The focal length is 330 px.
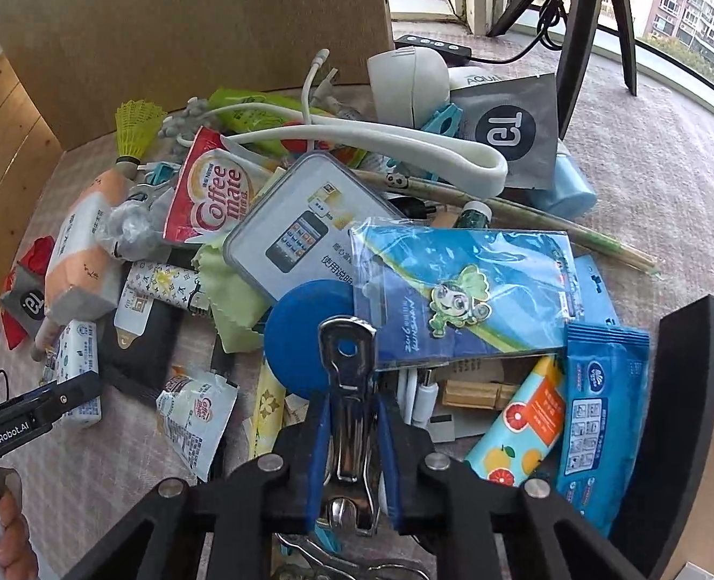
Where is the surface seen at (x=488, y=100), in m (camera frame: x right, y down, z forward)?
(0.079, -0.116, 0.166)

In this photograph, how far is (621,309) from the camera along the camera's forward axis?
0.14m

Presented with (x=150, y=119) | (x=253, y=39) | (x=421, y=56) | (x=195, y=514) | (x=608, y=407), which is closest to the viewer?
(x=195, y=514)

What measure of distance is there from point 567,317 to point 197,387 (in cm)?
19.1

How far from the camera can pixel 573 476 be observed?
0.354ft

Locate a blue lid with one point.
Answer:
(310,331)

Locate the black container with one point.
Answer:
(697,385)

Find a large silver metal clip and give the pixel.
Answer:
(348,385)

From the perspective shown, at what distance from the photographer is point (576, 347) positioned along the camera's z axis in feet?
0.40

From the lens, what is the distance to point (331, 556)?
4.69 inches

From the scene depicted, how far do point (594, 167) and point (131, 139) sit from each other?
0.39m

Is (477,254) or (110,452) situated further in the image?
(110,452)

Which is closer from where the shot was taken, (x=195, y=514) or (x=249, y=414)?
(x=195, y=514)

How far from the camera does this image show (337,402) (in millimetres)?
115

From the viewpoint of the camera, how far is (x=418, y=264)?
130mm

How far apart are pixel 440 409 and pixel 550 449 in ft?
0.18

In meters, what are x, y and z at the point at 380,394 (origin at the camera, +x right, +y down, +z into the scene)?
(0.009, 0.038, 0.118)

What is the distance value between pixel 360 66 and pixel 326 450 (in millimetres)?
259

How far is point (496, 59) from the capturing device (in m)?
0.23

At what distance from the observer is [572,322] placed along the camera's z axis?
4.89 inches
